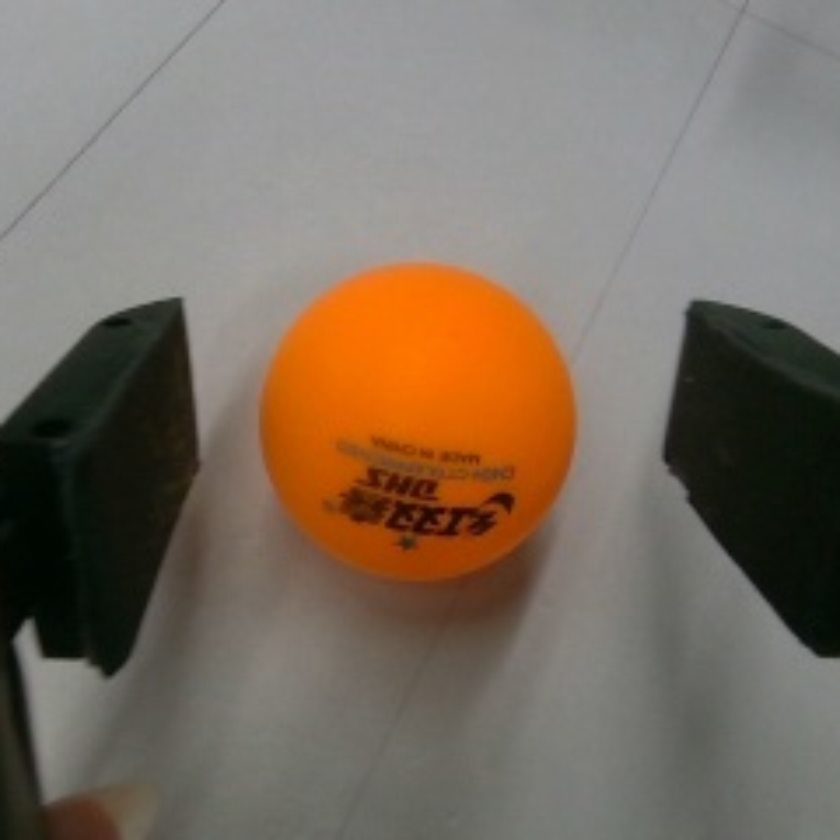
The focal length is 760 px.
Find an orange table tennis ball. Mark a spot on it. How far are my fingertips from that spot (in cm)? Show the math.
Where the fingertips would meet: at (418, 387), depth ~ 10.8 cm
Orange table tennis ball: at (418, 393), depth ~ 8.1 cm
Forward = object depth - fingertip depth = 8.1 - 10.8 = -2.7 cm
Right of the fingertips ~ -0.1 cm
Down from the fingertips ~ 0.2 cm
Straight-line distance = sqrt(forward**2 + right**2 + down**2) = sqrt((-2.7)**2 + (-0.1)**2 + 0.2**2) = 2.7 cm
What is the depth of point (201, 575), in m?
0.109
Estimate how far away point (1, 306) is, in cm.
12.0
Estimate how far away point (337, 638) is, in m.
0.108
